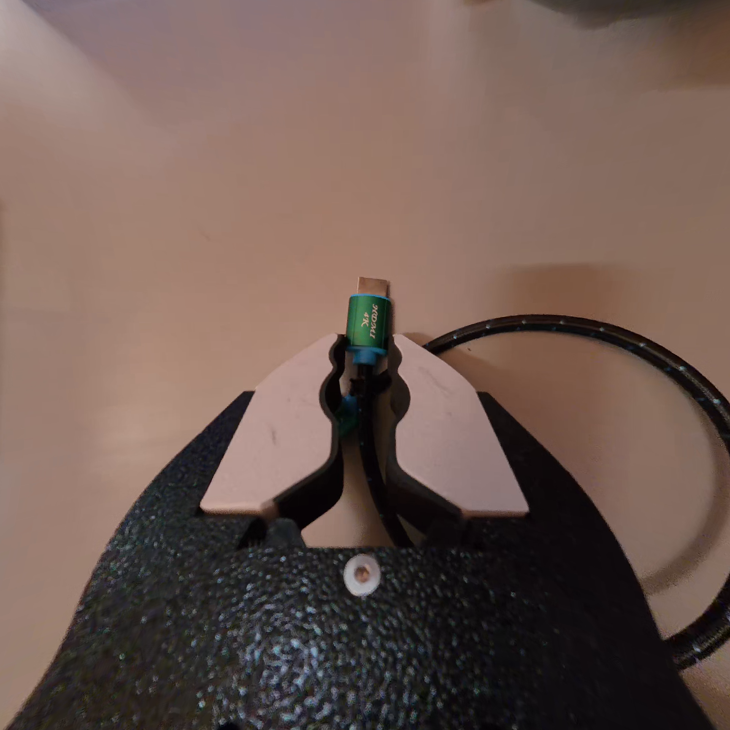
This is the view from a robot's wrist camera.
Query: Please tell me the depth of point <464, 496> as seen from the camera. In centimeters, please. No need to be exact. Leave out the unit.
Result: 6
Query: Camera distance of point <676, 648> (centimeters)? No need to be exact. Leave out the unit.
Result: 12
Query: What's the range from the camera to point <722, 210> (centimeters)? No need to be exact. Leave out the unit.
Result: 12
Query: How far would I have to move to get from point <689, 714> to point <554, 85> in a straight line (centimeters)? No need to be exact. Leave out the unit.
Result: 20
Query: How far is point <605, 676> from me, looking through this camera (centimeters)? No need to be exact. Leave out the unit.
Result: 4
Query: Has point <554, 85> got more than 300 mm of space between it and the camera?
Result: No
